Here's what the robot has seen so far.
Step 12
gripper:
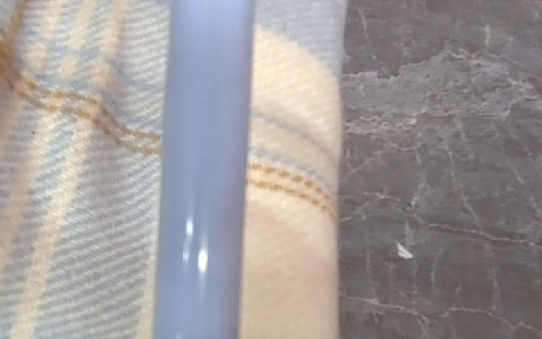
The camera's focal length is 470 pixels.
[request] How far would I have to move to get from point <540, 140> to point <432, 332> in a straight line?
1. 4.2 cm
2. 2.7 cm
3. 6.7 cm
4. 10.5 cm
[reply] 4.
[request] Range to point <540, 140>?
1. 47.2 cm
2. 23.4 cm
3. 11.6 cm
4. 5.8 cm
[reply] 2.
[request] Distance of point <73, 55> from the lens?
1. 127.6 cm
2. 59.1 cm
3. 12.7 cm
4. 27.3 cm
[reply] 3.
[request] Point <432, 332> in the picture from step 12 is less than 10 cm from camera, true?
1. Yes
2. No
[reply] 2.
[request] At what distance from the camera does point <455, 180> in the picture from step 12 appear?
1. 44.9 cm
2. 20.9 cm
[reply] 2.
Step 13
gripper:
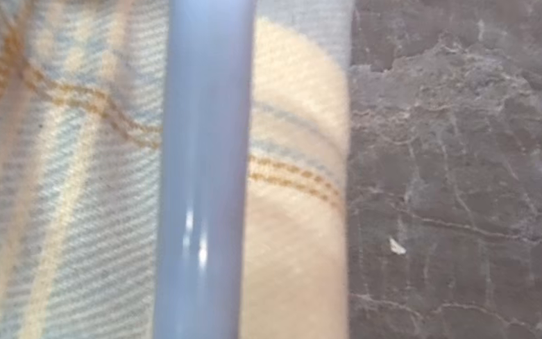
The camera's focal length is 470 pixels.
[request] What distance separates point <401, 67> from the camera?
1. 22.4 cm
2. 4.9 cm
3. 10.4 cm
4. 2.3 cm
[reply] 1.
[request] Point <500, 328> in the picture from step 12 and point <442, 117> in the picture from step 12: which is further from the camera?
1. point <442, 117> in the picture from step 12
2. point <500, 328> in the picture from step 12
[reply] 1.
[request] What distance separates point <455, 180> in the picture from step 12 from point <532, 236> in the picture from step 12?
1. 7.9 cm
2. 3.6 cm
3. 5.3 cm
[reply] 2.
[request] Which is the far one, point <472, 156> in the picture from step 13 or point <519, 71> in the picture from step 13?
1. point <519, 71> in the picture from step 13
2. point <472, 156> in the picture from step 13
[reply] 1.
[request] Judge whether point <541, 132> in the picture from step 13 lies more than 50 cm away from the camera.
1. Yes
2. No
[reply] 2.
